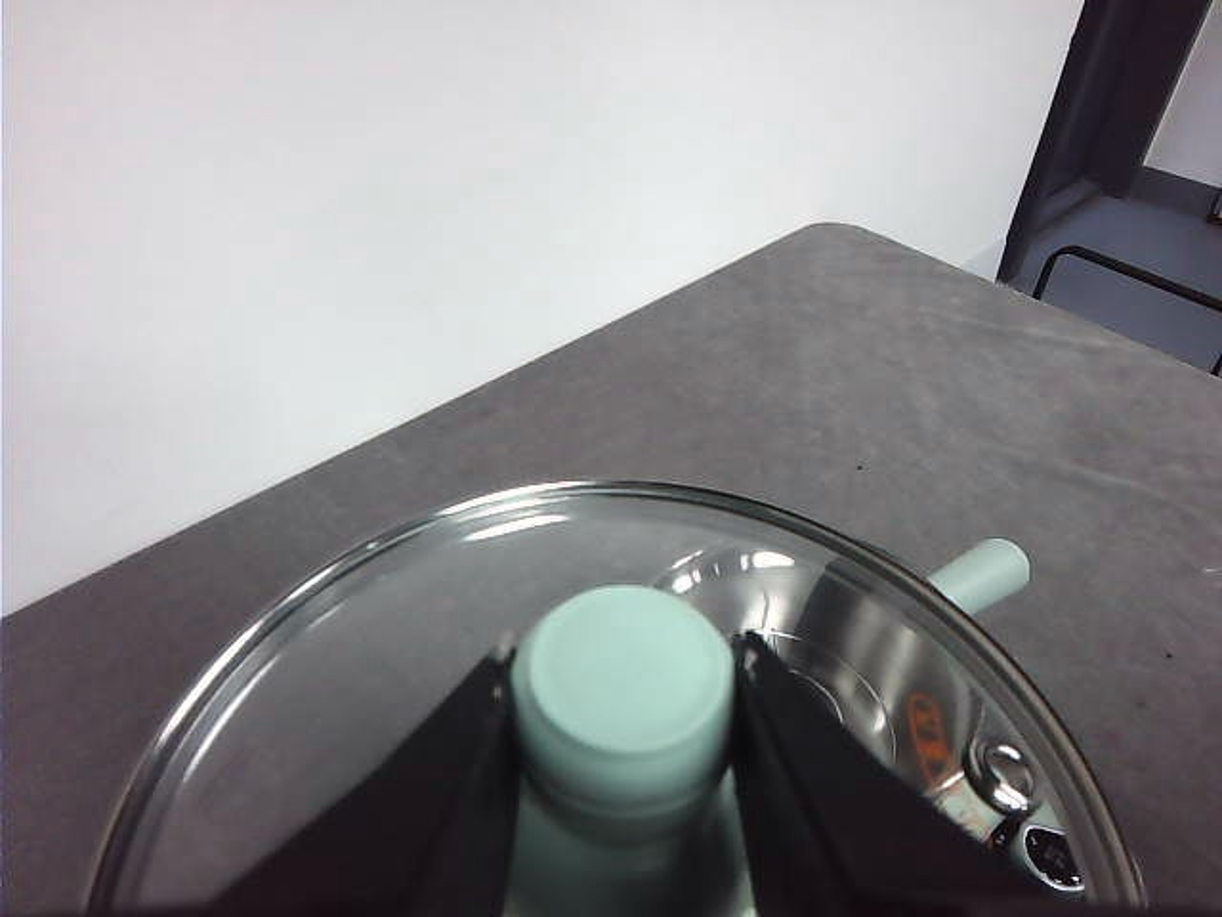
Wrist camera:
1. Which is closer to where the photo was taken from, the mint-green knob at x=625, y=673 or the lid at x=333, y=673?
the mint-green knob
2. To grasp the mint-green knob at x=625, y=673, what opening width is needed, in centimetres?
2.6 cm
